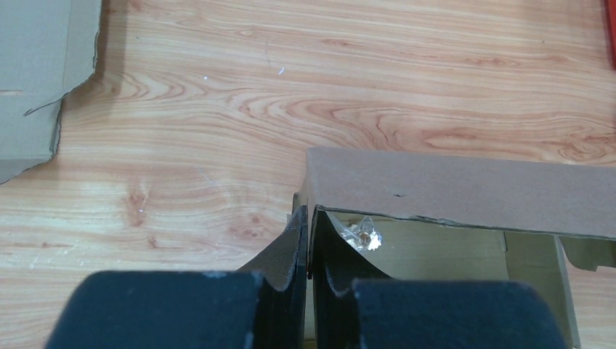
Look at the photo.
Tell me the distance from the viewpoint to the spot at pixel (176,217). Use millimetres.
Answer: 240 millimetres
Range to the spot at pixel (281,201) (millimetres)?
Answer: 249 millimetres
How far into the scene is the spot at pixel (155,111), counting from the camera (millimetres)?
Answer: 255 millimetres
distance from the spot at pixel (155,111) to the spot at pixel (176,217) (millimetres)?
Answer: 89 millimetres
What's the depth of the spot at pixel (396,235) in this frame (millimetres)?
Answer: 251 millimetres
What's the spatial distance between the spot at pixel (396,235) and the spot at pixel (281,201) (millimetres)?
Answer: 96 millimetres
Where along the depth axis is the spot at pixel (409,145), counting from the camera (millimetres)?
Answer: 269 millimetres
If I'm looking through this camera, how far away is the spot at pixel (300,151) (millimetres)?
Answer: 258 millimetres
